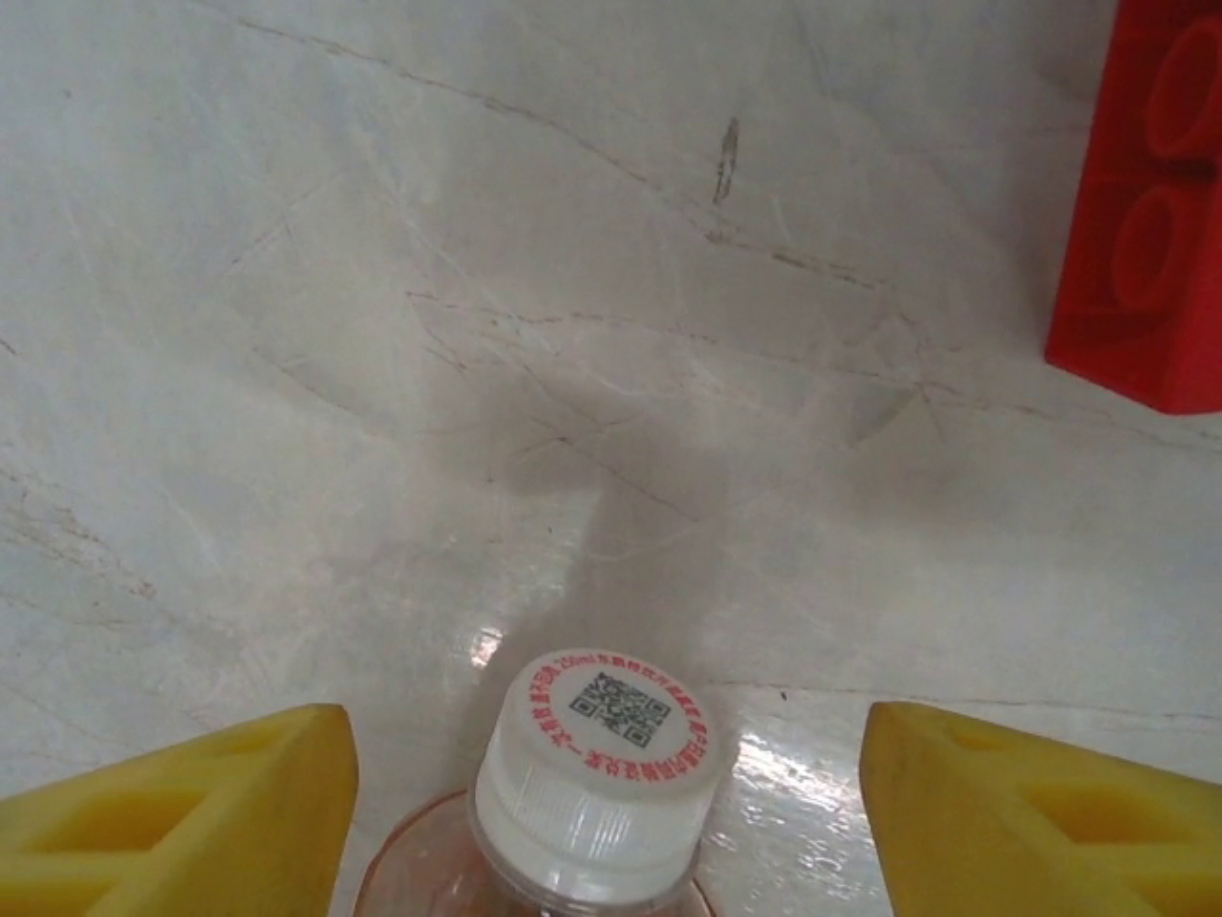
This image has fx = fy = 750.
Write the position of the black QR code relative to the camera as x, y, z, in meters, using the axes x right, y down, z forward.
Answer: (0.005, 0.033, 0.098)
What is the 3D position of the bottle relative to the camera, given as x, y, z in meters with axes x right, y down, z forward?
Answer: (-0.002, 0.042, 0.087)
